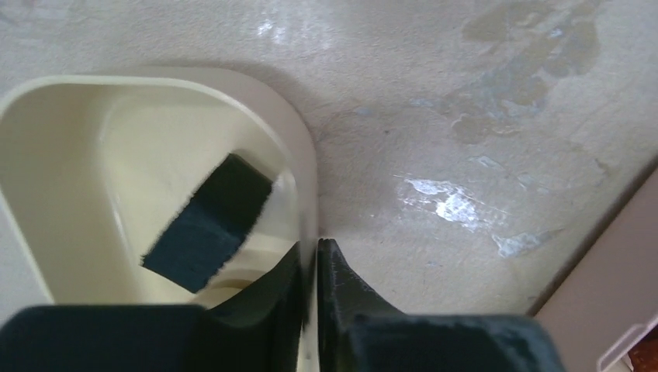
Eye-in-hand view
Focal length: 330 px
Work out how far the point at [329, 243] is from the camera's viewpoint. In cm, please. 13.8
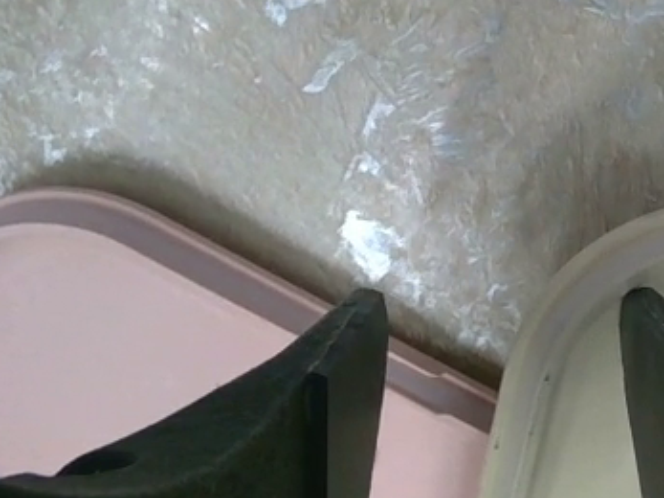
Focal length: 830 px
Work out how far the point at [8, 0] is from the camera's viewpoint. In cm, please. 17.8
